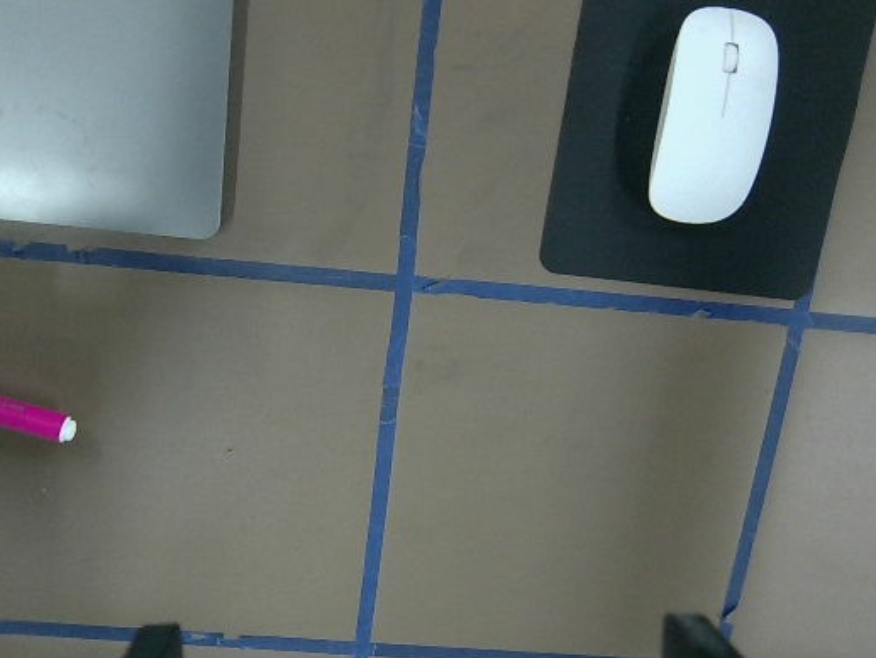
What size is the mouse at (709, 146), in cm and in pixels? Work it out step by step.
Physical span ≈ 11.1 cm
Endpoints: (695, 222), (736, 9)
Span in the image = √((736 − 695)² + (222 − 9)²) = 217 px
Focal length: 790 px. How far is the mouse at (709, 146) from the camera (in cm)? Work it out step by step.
Depth = focal length × physical span / span in the image = 790 × 11.1 / 217 = 40.4 cm
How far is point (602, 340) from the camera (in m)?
0.461
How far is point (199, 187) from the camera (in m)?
0.421
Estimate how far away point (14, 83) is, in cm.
40.6
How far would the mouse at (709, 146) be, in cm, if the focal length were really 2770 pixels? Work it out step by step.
Depth = focal length × physical span / span in the image = 2770 × 11.1 / 217 = 141.7 cm
